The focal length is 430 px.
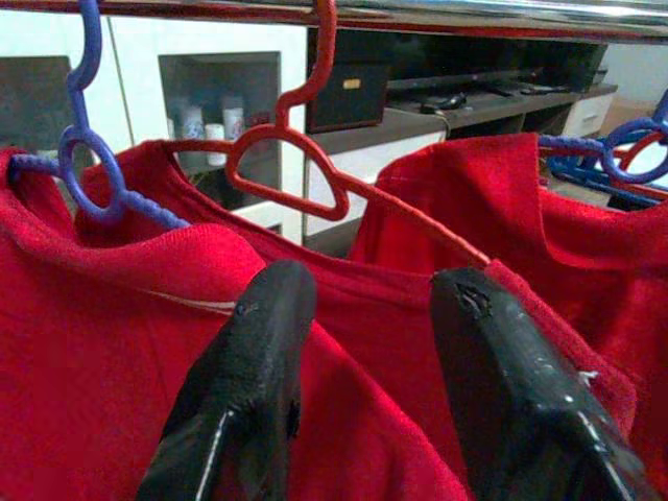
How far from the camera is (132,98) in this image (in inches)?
25.40

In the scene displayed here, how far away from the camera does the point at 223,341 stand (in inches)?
2.64

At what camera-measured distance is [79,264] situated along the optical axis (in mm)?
133

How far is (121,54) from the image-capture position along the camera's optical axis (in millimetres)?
610

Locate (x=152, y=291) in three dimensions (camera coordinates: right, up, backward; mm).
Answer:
(-58, -13, -134)

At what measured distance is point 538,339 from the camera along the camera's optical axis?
65 mm

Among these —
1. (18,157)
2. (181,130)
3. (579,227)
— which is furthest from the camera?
(181,130)

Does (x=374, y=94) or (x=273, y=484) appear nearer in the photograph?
(x=273, y=484)

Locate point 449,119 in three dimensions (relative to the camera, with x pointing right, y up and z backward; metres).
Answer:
(0.279, 0.326, -1.057)

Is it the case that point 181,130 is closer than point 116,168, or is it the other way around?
point 116,168

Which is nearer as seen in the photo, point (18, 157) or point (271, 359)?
point (271, 359)

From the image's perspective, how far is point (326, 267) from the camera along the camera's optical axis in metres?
0.179

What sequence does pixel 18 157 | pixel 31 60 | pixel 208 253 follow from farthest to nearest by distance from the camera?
pixel 31 60, pixel 18 157, pixel 208 253

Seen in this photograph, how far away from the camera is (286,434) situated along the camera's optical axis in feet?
0.215

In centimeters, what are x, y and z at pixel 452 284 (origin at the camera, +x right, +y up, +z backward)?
(2.2, -0.7, -8.0)

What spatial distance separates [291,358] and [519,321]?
0.038 metres

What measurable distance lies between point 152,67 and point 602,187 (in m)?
0.632

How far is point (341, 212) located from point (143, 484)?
129 mm

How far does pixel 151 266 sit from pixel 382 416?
82 millimetres

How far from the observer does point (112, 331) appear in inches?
6.63

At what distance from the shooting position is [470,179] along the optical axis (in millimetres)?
284

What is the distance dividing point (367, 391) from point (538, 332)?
0.245ft

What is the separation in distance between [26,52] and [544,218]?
0.648m
